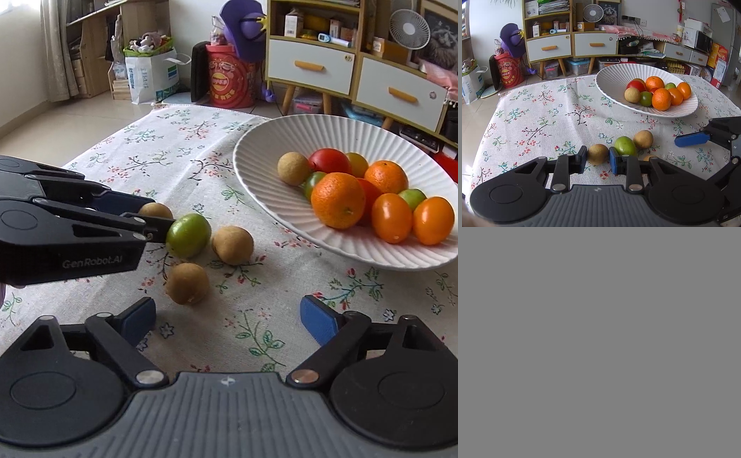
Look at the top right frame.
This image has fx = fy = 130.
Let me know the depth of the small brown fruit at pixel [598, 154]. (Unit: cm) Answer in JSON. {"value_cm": 14.2}
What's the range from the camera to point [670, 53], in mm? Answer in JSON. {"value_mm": 1093}
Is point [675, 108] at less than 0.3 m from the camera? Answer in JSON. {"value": true}
